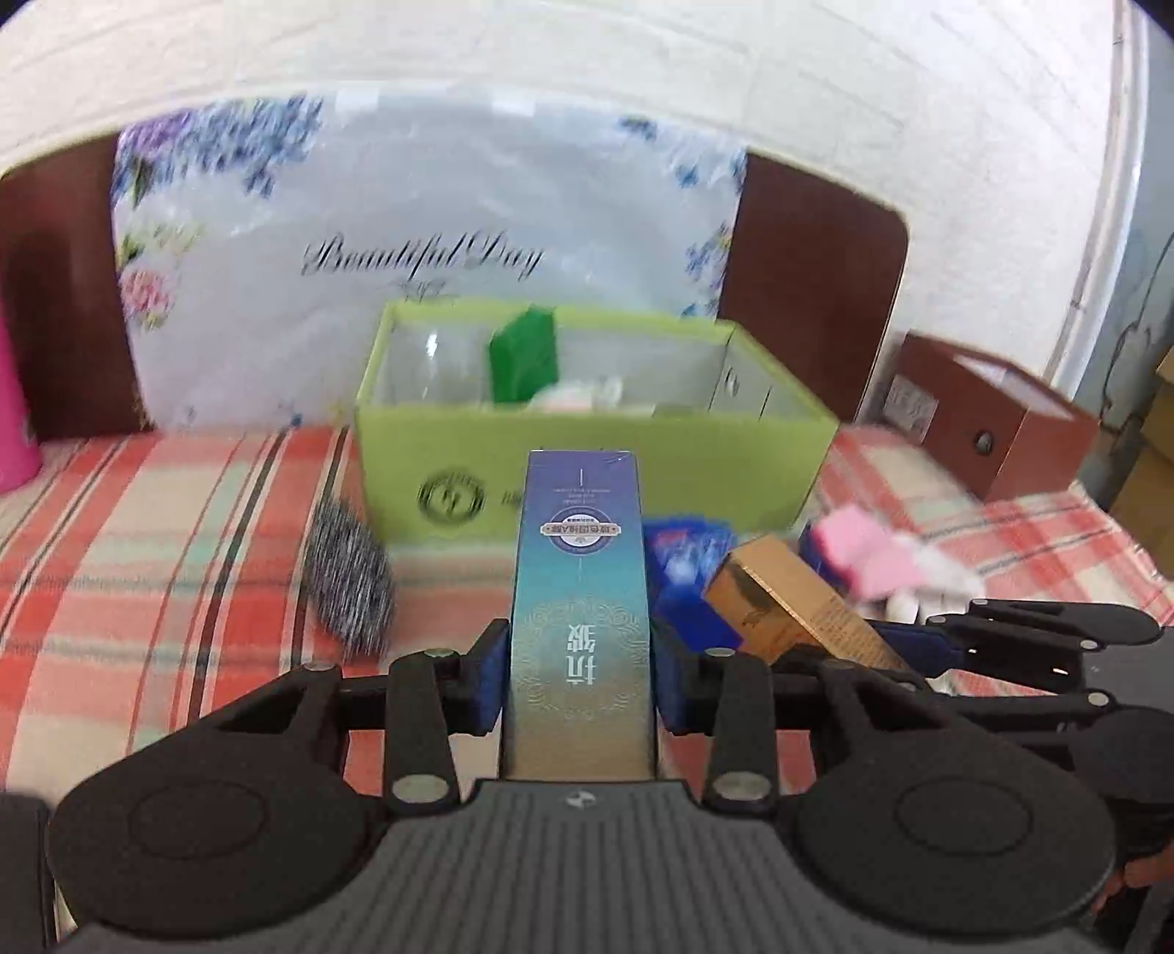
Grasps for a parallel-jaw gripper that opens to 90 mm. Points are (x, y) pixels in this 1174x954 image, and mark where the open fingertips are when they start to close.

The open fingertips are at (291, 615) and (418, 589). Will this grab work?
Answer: Yes

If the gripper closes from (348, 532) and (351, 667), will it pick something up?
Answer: No

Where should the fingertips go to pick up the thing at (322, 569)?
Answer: [[292, 601], [414, 582]]

